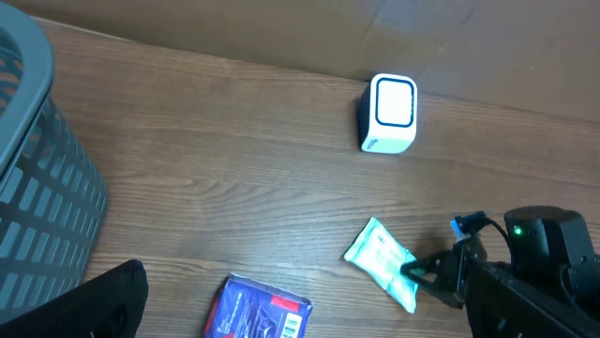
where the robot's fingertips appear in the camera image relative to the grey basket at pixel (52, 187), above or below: below
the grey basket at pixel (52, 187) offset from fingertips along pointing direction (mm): 178
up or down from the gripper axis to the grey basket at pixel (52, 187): down
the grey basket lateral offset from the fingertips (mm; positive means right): -236
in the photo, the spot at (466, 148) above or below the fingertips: above
